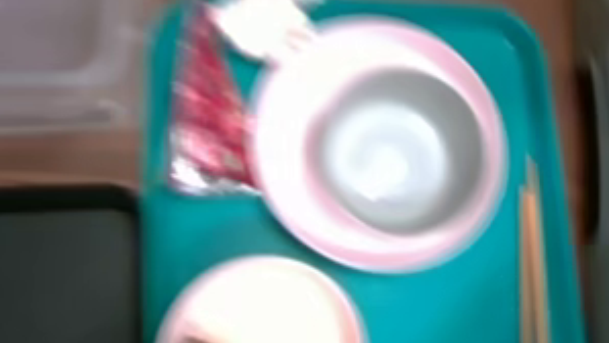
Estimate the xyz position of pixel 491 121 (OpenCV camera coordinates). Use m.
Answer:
(0.142, -0.038, 0.489)

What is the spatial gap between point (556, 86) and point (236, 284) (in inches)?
12.02

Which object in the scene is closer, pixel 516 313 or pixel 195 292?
pixel 195 292

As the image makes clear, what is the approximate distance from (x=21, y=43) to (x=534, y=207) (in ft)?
1.253

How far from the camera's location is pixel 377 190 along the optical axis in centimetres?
48.7

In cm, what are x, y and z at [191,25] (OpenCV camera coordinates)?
(-7.5, -10.1, 48.0)

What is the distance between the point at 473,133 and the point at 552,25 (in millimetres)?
146

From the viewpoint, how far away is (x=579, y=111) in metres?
0.528

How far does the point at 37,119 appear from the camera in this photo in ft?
1.544

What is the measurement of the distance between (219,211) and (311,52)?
129mm

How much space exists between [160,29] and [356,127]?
15.2cm

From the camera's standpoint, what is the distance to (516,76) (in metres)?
0.527

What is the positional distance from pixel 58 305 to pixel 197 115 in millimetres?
145

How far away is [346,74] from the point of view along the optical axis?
1.623 feet

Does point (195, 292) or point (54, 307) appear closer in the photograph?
point (195, 292)

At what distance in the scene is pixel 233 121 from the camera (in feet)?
1.556

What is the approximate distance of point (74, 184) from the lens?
0.451 meters

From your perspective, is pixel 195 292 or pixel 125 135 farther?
pixel 125 135

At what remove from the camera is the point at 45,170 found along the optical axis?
1.546ft

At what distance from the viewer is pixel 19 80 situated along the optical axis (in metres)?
0.387

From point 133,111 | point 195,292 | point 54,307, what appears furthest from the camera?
point 133,111

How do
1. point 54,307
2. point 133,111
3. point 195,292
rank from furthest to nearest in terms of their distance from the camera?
point 133,111, point 54,307, point 195,292

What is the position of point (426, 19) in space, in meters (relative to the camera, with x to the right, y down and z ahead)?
(0.097, -0.122, 0.522)
